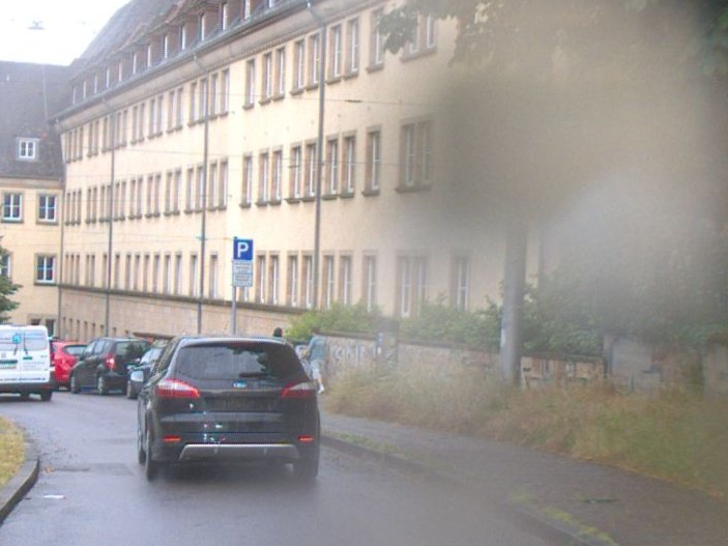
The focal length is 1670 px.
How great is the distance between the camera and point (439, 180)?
4904cm

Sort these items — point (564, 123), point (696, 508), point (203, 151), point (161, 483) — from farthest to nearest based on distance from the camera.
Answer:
point (203, 151)
point (564, 123)
point (161, 483)
point (696, 508)

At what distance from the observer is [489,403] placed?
77.9 ft

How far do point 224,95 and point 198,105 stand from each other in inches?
159

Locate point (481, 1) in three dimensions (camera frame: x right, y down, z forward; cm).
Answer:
(131, -291, 1885)

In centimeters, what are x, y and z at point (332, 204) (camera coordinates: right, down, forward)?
(-108, -225, 5827)

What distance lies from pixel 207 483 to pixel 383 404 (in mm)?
11916

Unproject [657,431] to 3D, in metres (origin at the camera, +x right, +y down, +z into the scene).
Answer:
(3.09, 1.59, 17.61)

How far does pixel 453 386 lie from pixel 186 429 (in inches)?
399

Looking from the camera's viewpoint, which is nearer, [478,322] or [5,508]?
[5,508]

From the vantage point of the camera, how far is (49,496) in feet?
50.1

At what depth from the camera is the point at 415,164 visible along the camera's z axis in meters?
50.7

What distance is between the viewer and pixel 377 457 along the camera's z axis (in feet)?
66.7

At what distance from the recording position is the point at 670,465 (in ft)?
53.5

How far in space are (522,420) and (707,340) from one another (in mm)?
10982

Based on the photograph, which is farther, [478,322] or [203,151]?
[203,151]

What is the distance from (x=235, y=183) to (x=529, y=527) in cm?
5830

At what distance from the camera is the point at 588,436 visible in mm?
19142

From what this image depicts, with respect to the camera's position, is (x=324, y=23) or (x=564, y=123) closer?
(x=564, y=123)

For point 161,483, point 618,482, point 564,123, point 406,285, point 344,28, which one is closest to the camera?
point 618,482

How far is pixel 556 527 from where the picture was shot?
12.2m

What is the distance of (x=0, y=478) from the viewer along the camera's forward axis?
16187mm

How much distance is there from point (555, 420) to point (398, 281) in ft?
101
